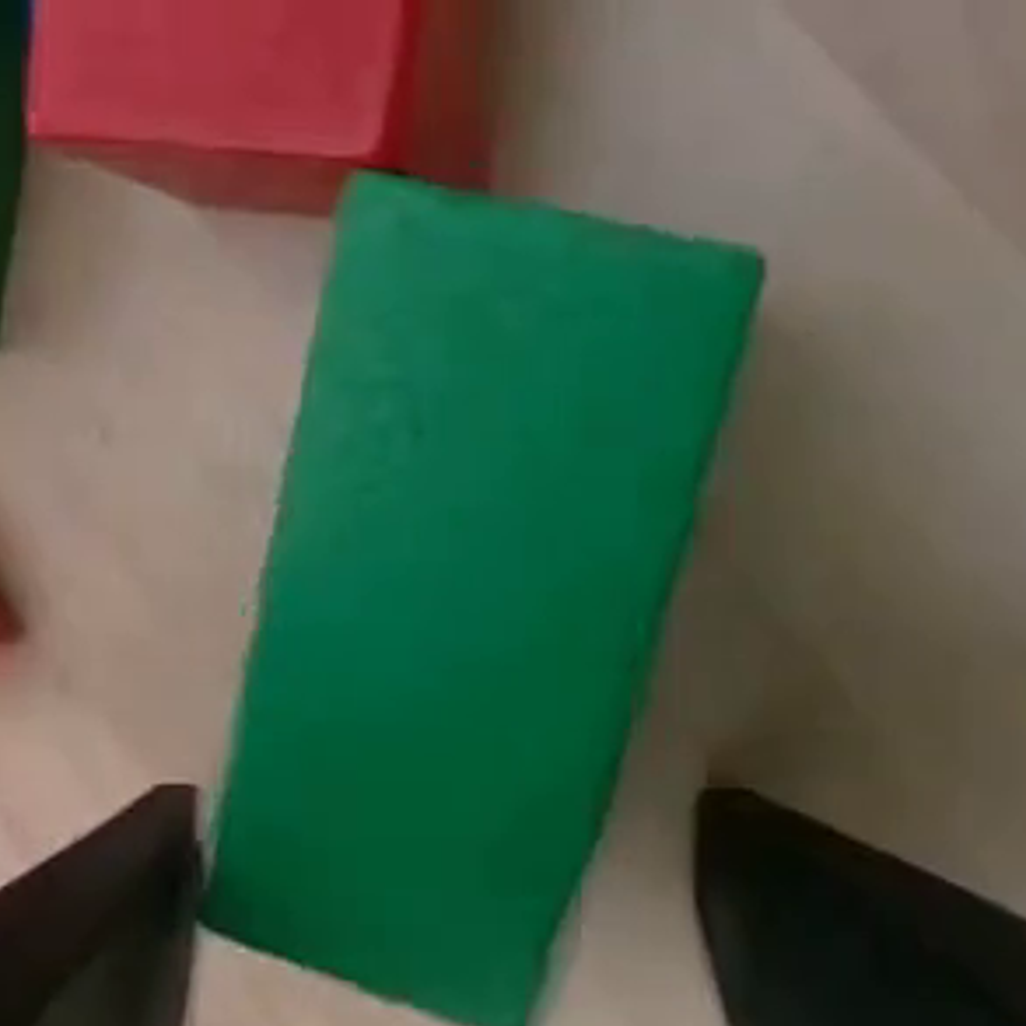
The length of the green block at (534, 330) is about 58 millimetres.
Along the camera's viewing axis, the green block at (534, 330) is 75 millimetres out.
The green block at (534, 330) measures 28 millimetres across.
